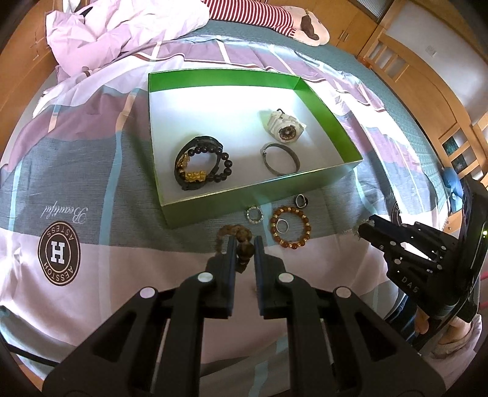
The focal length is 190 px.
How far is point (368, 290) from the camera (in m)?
0.221
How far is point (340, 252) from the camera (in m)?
0.241
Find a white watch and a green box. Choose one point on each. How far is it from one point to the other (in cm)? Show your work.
White watch: pixel (284, 127), depth ~ 27.2 cm
Green box: pixel (213, 205), depth ~ 17.5 cm
Offset in the image plane ~ 14.6 cm
Depth offset = 27.2 - 17.5 = 9.7 cm
Straight-line distance = sqrt(offset in the image plane**2 + depth offset**2) = sqrt(14.6**2 + 9.7**2) = 17.5 cm
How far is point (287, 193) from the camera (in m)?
0.232
